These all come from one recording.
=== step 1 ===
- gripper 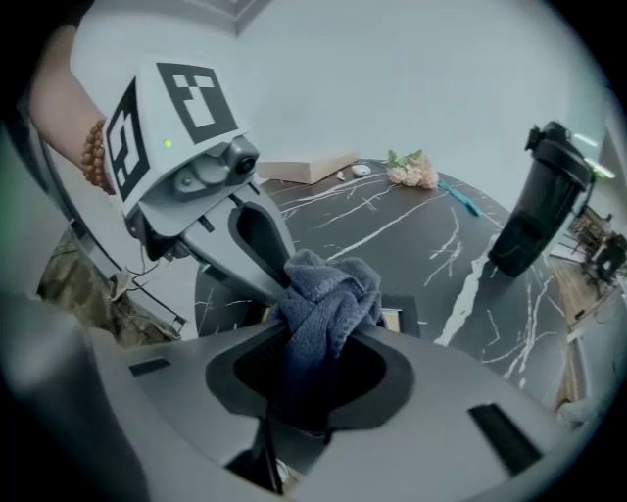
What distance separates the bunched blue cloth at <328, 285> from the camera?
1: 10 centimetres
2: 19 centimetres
1
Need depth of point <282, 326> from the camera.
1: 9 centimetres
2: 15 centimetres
1
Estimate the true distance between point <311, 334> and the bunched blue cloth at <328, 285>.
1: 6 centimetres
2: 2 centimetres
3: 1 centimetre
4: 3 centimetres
4
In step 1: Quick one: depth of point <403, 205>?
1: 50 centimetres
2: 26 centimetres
2
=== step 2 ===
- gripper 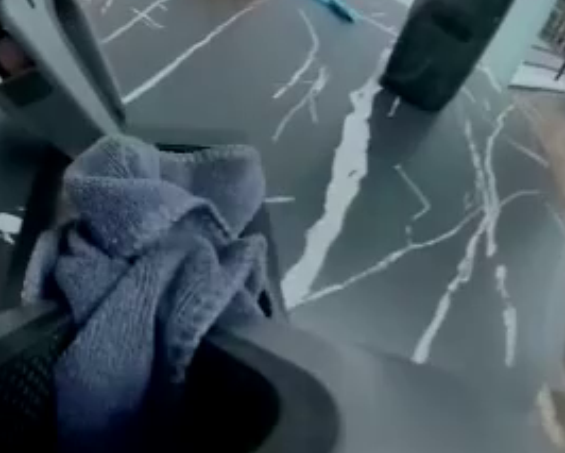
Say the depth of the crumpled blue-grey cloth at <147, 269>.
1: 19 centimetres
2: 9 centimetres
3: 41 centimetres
2
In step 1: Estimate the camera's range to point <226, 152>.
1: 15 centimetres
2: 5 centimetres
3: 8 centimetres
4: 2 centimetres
3
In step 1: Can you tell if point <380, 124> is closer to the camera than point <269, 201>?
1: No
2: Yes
1
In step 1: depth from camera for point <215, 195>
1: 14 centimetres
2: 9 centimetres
2
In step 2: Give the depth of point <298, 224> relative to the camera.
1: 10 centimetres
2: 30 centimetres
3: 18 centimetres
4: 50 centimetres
3
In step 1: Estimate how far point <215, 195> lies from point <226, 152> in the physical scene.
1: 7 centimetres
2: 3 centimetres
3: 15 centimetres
2
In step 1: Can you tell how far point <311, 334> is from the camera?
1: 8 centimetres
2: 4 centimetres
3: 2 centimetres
1
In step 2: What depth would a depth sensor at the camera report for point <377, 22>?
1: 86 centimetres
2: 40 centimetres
2
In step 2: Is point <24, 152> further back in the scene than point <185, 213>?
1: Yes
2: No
1
